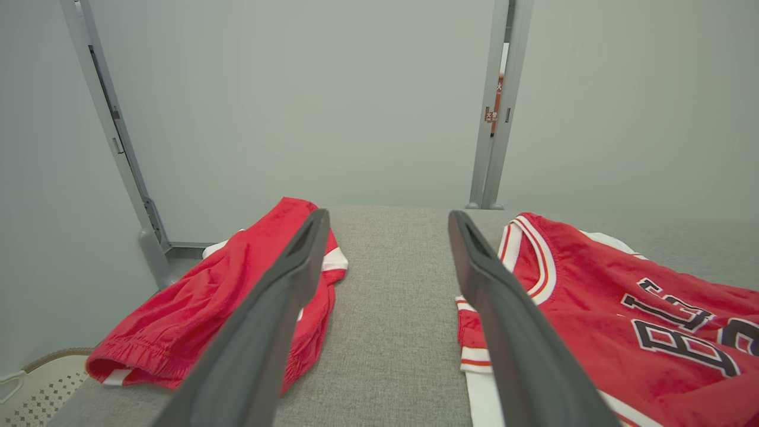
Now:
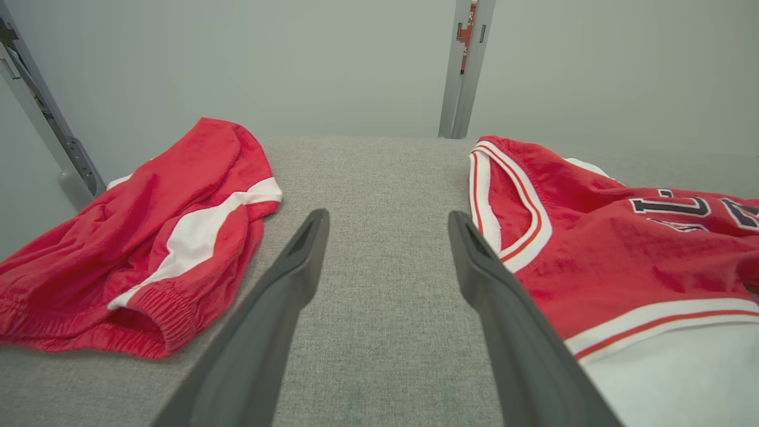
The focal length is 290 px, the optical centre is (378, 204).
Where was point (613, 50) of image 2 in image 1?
[631, 124]
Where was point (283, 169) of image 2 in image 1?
[343, 238]
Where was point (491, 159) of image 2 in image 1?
[522, 231]
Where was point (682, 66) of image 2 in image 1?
[702, 135]
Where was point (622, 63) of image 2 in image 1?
[642, 135]
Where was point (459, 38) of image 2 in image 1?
[487, 119]
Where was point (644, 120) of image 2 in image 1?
[672, 186]
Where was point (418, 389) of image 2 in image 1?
out of view
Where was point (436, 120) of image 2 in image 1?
[467, 187]
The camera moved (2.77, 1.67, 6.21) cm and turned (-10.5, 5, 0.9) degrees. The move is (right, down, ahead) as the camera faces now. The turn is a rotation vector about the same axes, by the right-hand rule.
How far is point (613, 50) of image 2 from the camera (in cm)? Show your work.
In image 1: (631, 124)
Lens distortion: too large to triangulate
Depth ≈ 63.1 cm
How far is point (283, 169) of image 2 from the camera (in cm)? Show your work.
In image 1: (343, 238)
Lens distortion: small
With the camera's turn undone = (343, 238) rotated by (10.5, -5, -0.9) degrees = (317, 185)
Disparity in x = 317 − 283 = 34 px
Pixels from centre = 317 − 378 = -61 px
Depth = (focal length × move right − pixels from centre × move ahead) / disparity = (290 × 2.77 − (-61) × 6.21) / 34 = (803.3 − (-378.81)) / 34 = 1182.11 / 34 = 34.8 cm
